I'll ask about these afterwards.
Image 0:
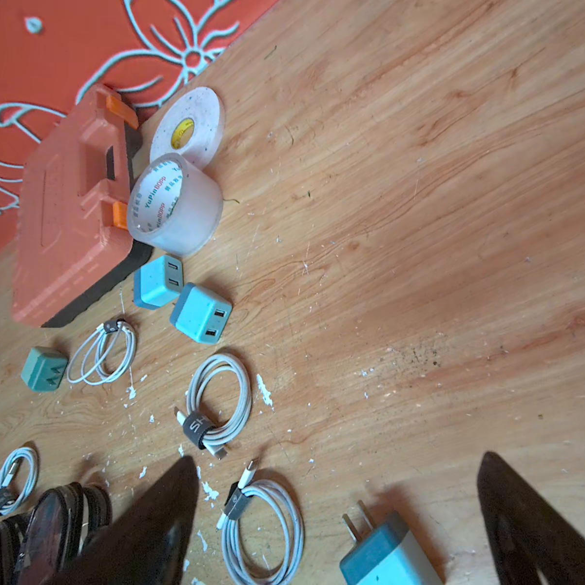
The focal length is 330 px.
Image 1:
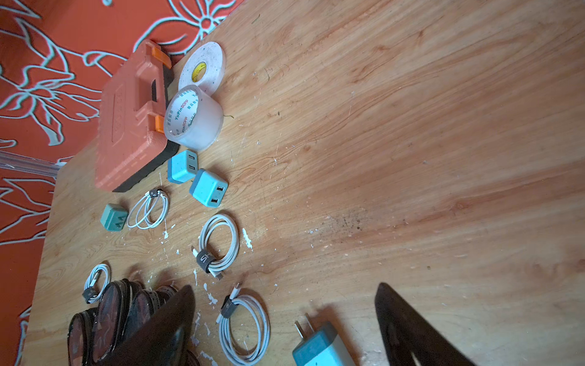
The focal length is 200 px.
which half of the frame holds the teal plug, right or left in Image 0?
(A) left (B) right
A
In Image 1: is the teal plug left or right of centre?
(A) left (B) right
A
